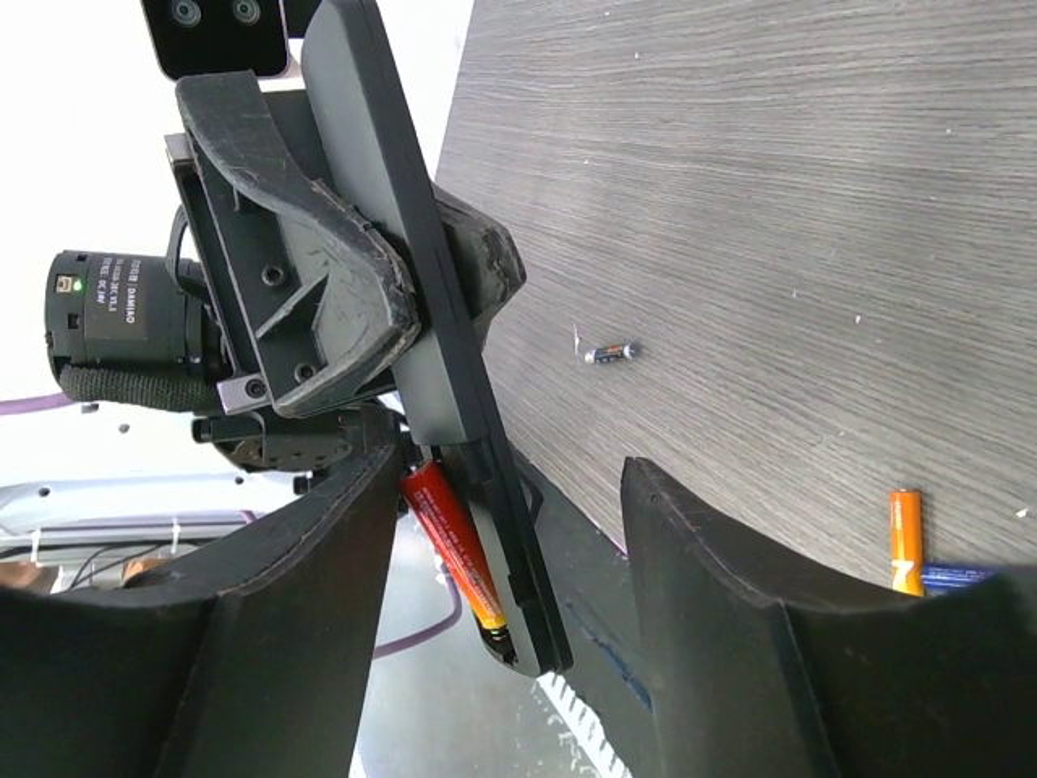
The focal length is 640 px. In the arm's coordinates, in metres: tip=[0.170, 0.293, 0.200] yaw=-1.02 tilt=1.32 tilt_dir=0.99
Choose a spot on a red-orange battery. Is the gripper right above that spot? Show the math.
Red-orange battery: pixel (426, 490)
Where the gripper would land: (509, 465)
Offset right in the image ≈ -0.009 m
Offset up in the image ≈ -0.006 m
Image right, in the arm's axes = (cos(yaw), sin(yaw)) = (cos(-1.02), sin(-1.02)) = (0.523, -0.852)
Image up, in the arm's axes = (-sin(yaw), cos(yaw)) = (0.852, 0.523)
Move = offset right * image right + offset up * image up = -0.009 * (0.523, -0.852) + (-0.006) * (0.852, 0.523) = (-0.010, 0.005) m
Goal = tip + move = (0.170, 0.293) + (-0.010, 0.005) = (0.160, 0.298) m
Distance to move = sqrt((-0.010)^2 + 0.005^2) = 0.011 m
Lined up (within 0.02 m)? 0.011 < 0.02, so yes
